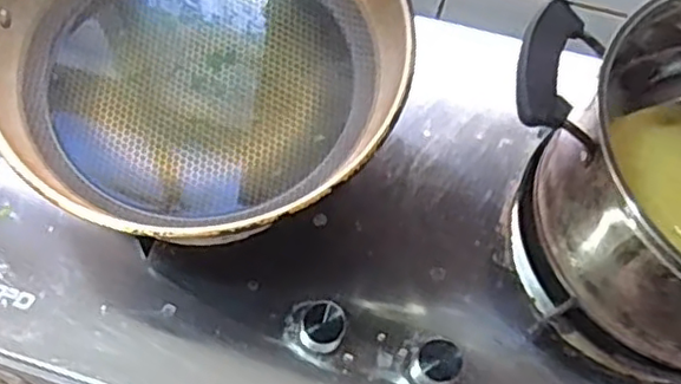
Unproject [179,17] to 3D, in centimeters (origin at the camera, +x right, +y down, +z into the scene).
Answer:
(-14.2, -15.4, 61.9)

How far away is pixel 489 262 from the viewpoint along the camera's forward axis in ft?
2.102

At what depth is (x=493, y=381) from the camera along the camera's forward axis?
1.954 ft

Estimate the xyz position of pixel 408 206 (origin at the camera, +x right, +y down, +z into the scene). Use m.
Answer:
(0.057, 0.012, 0.652)

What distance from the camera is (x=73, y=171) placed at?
0.545 m

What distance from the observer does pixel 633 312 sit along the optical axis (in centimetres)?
50.8

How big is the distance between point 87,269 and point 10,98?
15.8 cm

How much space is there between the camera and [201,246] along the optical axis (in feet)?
2.043

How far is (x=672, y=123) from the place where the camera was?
599mm

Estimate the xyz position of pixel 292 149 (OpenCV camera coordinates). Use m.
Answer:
(-0.040, -0.034, 0.574)

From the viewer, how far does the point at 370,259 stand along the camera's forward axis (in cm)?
62.7

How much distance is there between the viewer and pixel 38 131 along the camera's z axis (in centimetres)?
54.5

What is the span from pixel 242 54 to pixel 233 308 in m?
0.216

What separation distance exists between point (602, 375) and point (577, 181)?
0.183m

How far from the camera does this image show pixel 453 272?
24.92 inches

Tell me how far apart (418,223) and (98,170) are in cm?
27.7
